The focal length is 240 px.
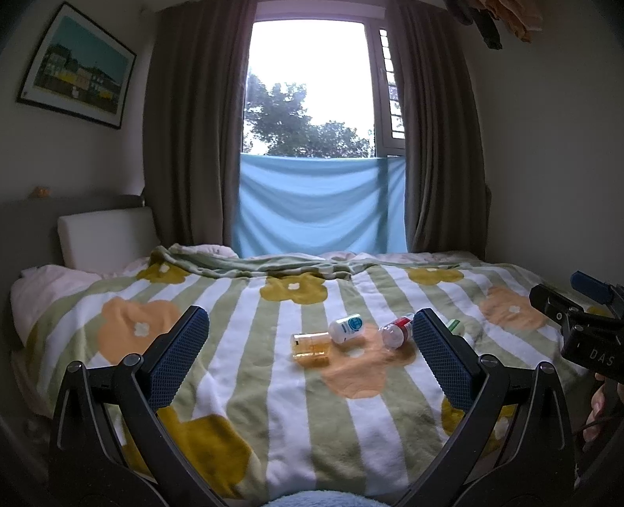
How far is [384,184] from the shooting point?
56.75 inches

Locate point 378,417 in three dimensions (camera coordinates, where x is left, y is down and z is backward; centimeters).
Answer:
(-10.9, 27.6, -33.0)

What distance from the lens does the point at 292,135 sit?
1369mm

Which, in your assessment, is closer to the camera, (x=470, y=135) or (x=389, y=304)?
(x=389, y=304)

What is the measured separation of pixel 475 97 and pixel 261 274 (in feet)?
5.637

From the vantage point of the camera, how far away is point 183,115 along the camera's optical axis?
1.050m

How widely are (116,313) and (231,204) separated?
926 millimetres

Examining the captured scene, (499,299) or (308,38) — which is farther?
(308,38)

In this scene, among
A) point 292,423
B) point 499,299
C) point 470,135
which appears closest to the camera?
point 292,423

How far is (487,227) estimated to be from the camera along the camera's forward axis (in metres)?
1.240

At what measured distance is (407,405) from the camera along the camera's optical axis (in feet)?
1.128

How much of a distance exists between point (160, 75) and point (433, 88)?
169.7 centimetres

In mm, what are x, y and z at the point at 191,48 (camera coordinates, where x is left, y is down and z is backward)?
(732, -1217, -934)

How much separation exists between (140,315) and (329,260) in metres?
0.877

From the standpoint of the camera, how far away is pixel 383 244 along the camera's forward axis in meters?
1.520

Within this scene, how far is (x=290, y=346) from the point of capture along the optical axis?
558 millimetres

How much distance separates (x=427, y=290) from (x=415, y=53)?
1.461 metres

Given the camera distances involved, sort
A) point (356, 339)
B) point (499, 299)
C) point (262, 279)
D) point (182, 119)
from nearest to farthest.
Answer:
point (356, 339) < point (499, 299) < point (262, 279) < point (182, 119)

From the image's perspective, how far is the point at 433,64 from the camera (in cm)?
106.5

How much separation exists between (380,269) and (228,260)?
25.22 inches

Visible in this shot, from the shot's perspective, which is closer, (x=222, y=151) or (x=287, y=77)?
(x=222, y=151)

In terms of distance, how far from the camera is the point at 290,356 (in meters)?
0.520

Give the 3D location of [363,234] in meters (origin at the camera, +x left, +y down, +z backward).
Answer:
(-0.322, -0.119, -1.487)
